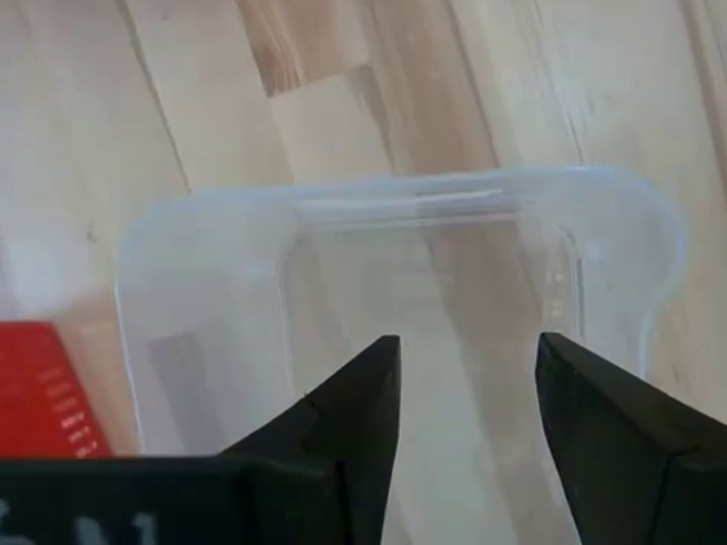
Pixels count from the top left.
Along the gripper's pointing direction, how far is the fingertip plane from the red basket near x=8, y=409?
2.2 inches
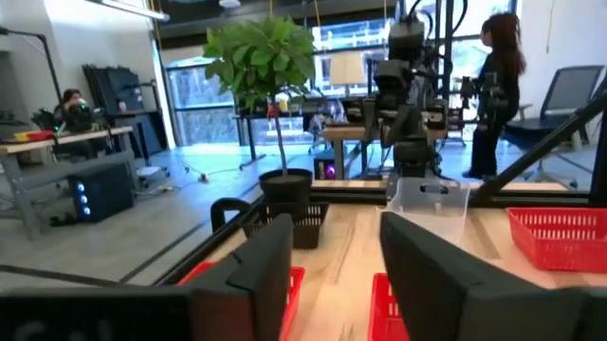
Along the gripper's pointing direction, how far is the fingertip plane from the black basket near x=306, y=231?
14.9 inches
